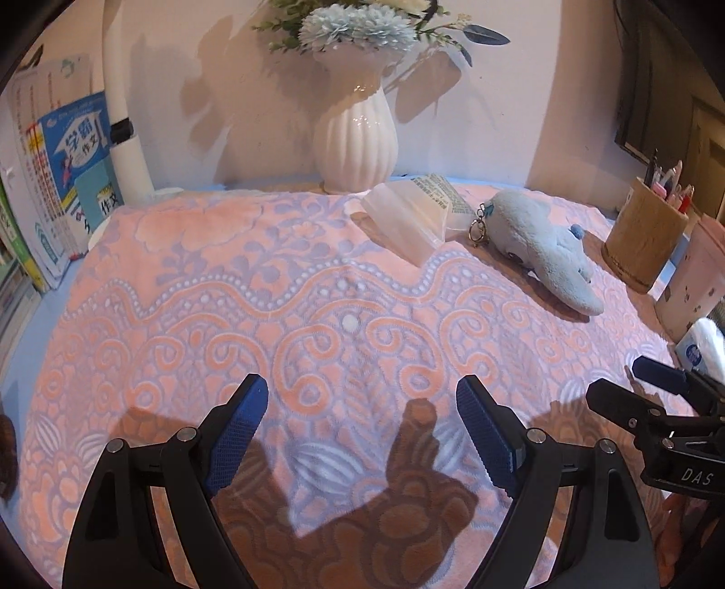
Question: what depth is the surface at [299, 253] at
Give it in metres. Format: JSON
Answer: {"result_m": 0.212}

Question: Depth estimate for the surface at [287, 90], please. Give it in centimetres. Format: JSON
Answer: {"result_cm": 27.1}

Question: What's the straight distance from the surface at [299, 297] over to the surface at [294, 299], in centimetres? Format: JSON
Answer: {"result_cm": 0.4}

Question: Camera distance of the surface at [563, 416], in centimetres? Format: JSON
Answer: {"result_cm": 12.3}

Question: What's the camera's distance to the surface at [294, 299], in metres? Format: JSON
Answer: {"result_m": 0.179}

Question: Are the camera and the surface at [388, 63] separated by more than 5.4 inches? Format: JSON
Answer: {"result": true}

